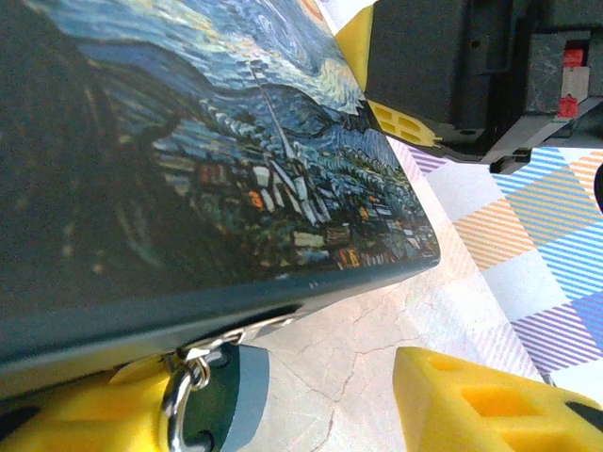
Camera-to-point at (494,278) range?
22.6 in.

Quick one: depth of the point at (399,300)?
10.4 in.

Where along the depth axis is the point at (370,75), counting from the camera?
5.4 in.

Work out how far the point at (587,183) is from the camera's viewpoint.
19.8 in.

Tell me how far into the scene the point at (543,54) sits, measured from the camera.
4.1 in.

